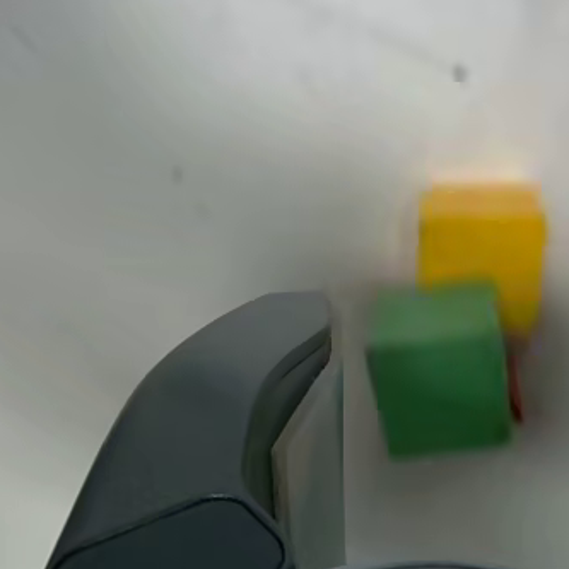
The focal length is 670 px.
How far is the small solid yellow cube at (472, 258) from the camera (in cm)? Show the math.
Real size ≈ 4.3 cm
Endpoints: (417, 257), (542, 261)
Size in pixels = sqrt((542 - 417)^2 + (261 - 257)^2) = 125 px
Distance from the camera = focal length * real size / size in pixels = 670 * 4.3 / 125 = 23.0 cm
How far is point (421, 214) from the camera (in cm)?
23.4
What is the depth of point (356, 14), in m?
0.220
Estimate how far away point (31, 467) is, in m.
0.340
